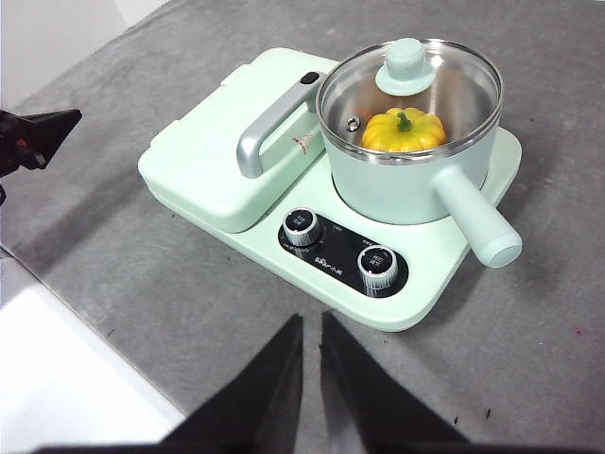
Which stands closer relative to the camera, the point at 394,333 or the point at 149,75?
the point at 394,333

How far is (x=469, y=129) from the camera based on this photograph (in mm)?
368

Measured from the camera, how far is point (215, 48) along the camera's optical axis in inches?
30.13

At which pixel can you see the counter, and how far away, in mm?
(558, 313), 377 mm

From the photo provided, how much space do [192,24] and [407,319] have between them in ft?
2.462

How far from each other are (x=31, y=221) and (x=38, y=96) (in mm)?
330

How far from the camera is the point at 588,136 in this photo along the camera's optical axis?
19.18 inches

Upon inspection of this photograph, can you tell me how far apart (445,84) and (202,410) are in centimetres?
37.1

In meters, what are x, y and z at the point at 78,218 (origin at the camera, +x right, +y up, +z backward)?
(-0.305, 0.010, -0.565)

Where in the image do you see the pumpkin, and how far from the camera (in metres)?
[404,130], 0.393 metres

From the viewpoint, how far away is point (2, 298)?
50.6cm

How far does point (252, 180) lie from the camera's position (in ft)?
1.383

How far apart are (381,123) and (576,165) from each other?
232 millimetres

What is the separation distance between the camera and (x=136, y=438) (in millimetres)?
380

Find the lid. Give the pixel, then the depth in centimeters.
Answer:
(408, 87), 34.9 centimeters

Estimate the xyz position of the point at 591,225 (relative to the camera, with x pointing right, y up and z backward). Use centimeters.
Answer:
(27.6, 0.0, -42.1)

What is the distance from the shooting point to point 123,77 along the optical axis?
0.766m

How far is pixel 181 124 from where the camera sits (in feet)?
1.642

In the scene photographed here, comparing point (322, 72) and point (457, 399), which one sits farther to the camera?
point (322, 72)

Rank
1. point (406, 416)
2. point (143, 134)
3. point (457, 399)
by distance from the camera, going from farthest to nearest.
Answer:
point (143, 134) > point (457, 399) > point (406, 416)
